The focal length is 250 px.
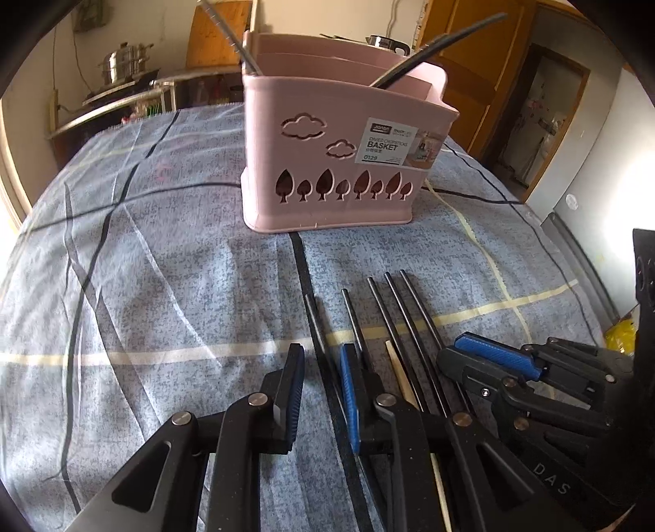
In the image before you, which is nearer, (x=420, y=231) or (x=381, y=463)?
(x=381, y=463)

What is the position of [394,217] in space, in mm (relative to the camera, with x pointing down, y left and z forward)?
(-59, -60, 204)

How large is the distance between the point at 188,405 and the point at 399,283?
147 mm

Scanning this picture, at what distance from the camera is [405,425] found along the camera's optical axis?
66mm

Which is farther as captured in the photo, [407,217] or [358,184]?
[407,217]

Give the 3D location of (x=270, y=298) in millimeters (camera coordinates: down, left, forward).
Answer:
(7, 31, 142)

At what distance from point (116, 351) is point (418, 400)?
0.562ft

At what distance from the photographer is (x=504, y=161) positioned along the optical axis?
2412 millimetres

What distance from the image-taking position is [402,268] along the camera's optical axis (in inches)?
6.85

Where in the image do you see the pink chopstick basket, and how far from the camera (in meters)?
(340, 163), 0.149 meters

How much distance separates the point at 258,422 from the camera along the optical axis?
70mm

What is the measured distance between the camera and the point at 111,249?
0.140 meters

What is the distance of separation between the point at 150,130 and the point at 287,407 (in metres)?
0.440

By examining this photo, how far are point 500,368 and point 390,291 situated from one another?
8.6 centimetres

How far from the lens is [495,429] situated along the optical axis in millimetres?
109

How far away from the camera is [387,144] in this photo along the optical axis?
14.3 cm

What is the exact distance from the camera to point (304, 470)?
0.093m

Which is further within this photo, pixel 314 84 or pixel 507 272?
pixel 507 272
